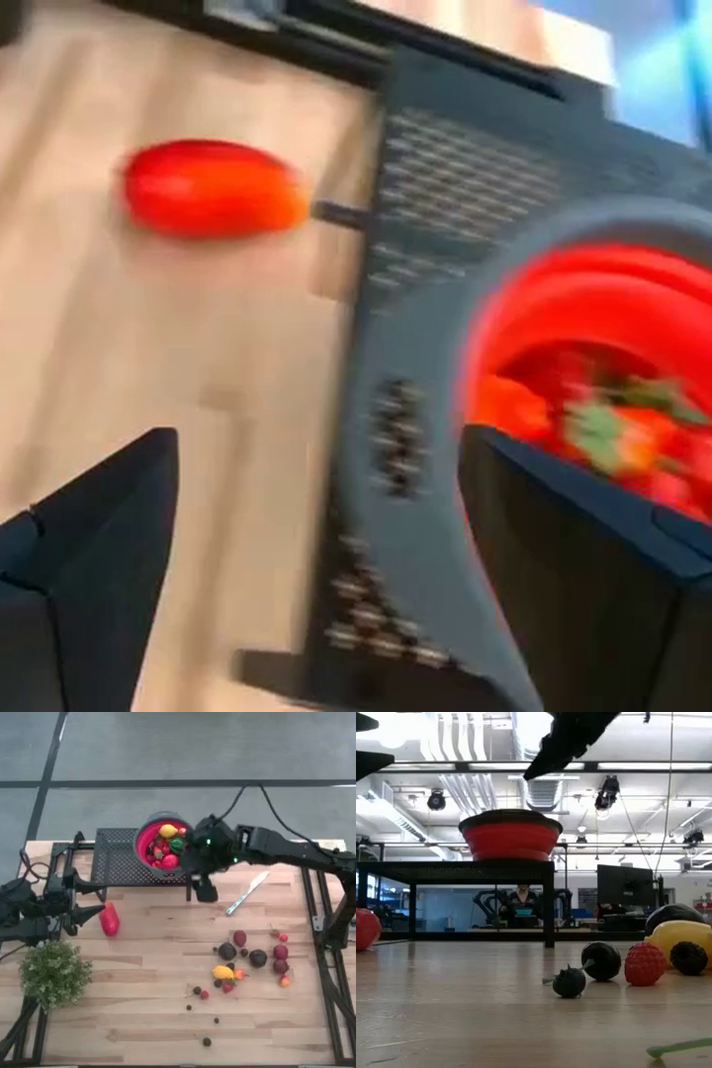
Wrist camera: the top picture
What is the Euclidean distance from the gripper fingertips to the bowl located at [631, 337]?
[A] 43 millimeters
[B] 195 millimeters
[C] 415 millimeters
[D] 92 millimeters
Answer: [B] 195 millimeters
